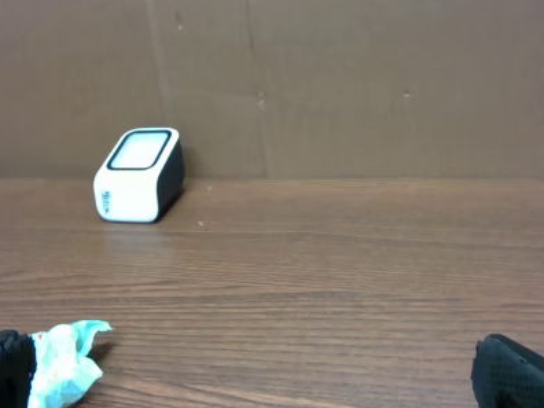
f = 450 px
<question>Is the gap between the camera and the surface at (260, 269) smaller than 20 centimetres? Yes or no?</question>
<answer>no</answer>
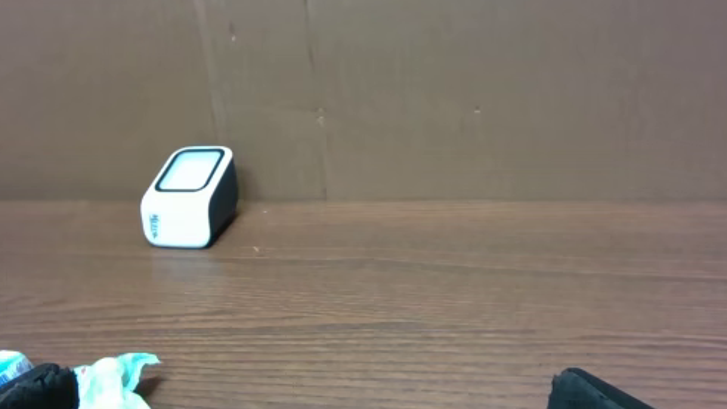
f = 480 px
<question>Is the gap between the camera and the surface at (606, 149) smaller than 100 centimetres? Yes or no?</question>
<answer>yes</answer>
